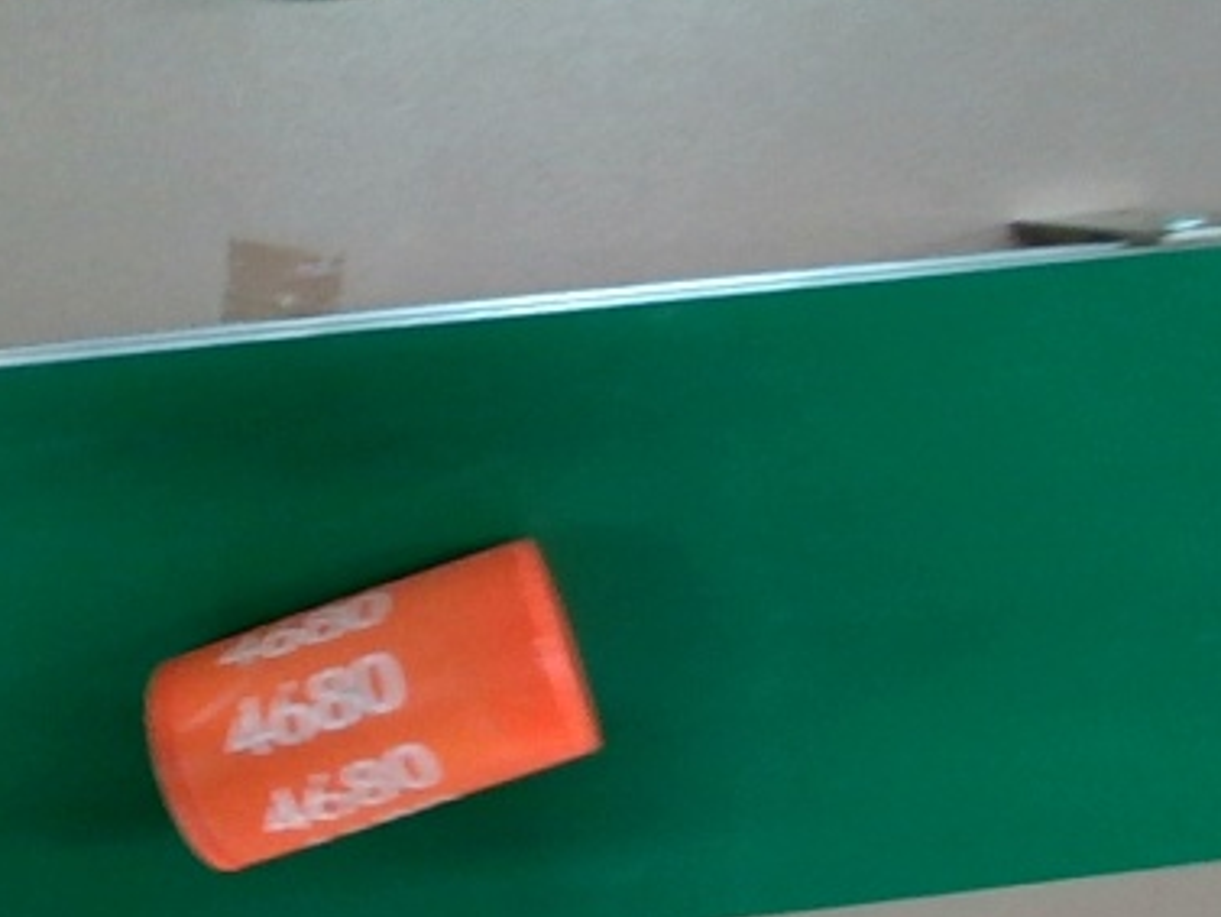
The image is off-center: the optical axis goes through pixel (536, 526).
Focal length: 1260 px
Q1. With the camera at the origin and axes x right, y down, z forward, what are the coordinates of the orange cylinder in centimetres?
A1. -3.1, 3.5, 24.0

